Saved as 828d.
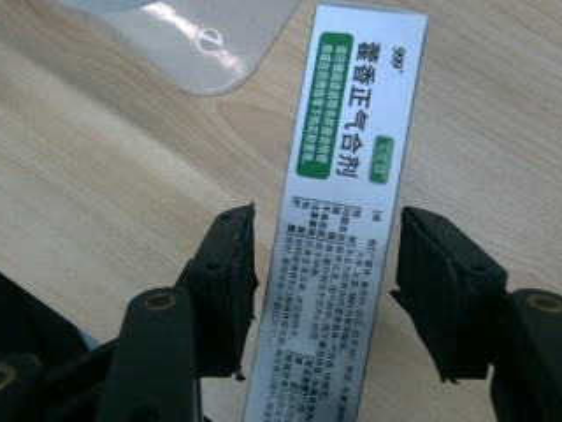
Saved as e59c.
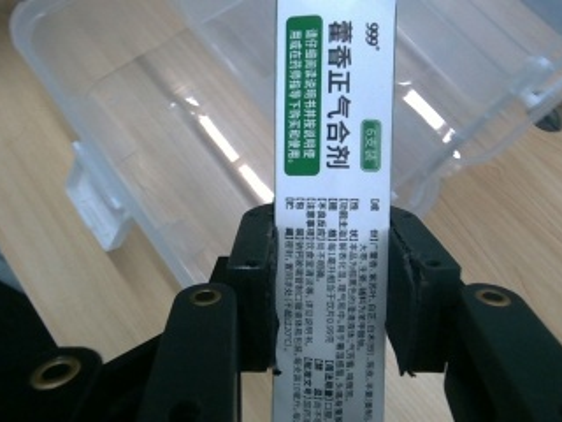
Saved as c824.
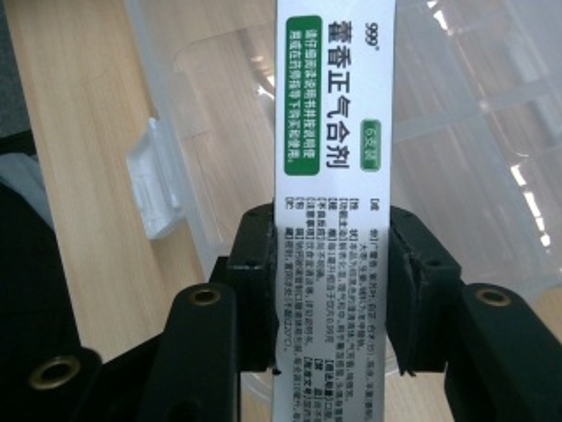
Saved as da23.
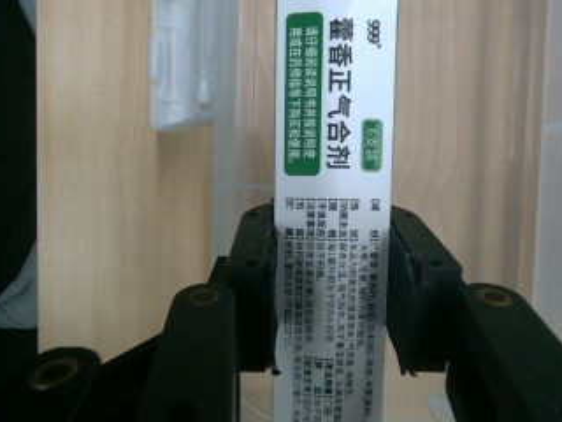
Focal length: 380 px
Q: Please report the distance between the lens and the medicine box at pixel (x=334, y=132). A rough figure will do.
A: 9 centimetres.
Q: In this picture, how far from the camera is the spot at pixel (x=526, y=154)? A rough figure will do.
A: 24 centimetres.
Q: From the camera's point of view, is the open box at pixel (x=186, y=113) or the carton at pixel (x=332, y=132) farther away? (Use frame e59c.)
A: The open box.
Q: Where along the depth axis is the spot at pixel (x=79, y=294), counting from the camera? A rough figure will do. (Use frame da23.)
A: 24 centimetres.
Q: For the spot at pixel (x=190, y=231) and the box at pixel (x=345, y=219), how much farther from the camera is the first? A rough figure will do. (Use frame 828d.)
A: 10 centimetres.
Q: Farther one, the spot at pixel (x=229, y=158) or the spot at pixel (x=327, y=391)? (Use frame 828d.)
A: The spot at pixel (x=229, y=158).
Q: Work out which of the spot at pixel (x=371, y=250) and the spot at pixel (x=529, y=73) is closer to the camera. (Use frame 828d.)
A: The spot at pixel (x=371, y=250).
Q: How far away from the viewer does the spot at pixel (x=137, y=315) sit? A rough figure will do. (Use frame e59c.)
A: 33 centimetres.
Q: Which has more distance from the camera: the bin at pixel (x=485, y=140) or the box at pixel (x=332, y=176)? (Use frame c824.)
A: The bin.
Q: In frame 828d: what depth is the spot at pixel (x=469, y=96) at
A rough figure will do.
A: 18 centimetres.
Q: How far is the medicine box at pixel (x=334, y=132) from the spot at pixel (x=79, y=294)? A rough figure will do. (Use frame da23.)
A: 22 centimetres.
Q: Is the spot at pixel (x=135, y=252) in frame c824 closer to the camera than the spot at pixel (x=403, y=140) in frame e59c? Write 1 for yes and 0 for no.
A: 1
